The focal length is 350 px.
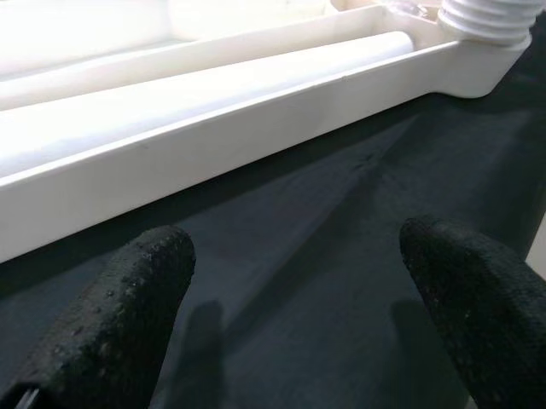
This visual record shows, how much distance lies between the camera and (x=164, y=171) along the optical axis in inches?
5.94

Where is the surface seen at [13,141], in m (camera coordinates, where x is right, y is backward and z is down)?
(-0.098, -0.129, -0.023)

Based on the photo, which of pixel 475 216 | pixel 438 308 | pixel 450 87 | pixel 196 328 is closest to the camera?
pixel 438 308

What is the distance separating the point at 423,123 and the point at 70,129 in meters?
0.21

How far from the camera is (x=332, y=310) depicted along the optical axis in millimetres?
138

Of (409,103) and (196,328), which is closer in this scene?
(196,328)

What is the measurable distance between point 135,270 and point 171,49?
15.5cm

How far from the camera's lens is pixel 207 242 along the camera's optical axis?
0.16m

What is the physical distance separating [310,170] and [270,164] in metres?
0.02

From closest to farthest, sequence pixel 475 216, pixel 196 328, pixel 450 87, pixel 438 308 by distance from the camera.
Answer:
pixel 438 308 < pixel 196 328 < pixel 475 216 < pixel 450 87

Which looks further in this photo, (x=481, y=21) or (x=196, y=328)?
(x=481, y=21)

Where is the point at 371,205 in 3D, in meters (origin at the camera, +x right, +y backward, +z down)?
(0.050, -0.181, 0.001)

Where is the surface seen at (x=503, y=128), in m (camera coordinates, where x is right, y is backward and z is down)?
(0.158, -0.238, -0.052)

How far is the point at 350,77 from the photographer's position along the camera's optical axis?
18.0cm

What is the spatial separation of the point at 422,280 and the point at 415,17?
0.720 ft

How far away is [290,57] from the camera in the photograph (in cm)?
19.7

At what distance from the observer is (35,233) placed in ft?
0.44

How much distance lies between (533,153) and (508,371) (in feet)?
0.69

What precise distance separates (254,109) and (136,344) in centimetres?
11.5

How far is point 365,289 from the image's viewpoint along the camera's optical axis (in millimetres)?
146

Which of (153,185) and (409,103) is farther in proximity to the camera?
(409,103)

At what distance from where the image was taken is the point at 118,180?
13.8 cm

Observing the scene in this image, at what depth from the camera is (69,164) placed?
11.9cm
